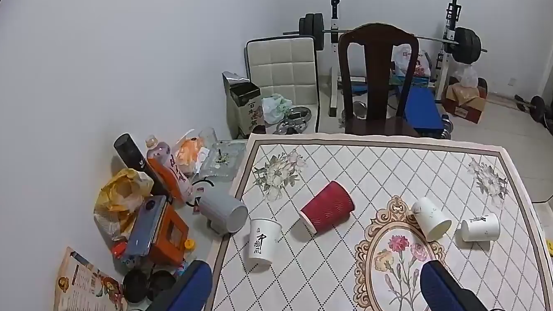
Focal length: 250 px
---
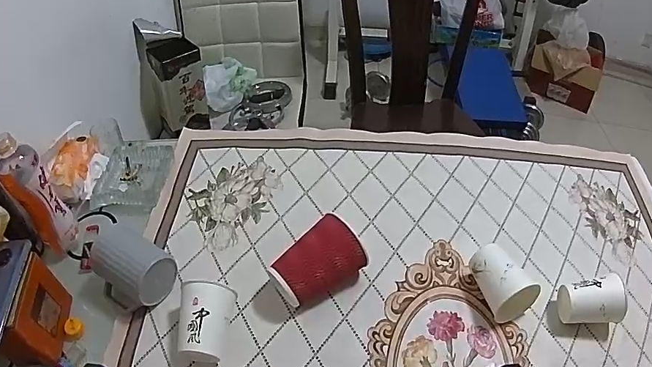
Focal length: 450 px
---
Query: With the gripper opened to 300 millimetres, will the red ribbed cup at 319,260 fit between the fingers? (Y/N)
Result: Y.
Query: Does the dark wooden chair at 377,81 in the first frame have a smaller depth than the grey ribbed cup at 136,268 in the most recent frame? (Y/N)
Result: N.
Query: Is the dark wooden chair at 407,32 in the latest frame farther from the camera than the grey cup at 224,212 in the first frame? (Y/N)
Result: Y.
